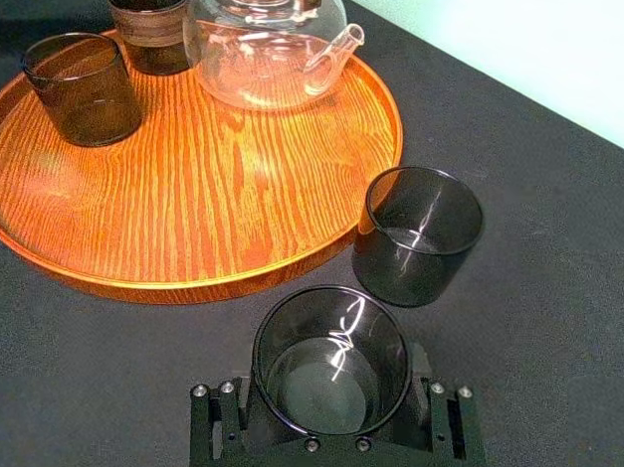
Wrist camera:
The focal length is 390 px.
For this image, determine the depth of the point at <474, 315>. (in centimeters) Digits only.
23.6

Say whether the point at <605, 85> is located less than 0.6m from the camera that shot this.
Yes.

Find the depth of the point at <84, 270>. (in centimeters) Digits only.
23.9

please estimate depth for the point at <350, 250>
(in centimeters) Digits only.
26.2

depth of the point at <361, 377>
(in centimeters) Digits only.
18.9

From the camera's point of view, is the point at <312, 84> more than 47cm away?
No.

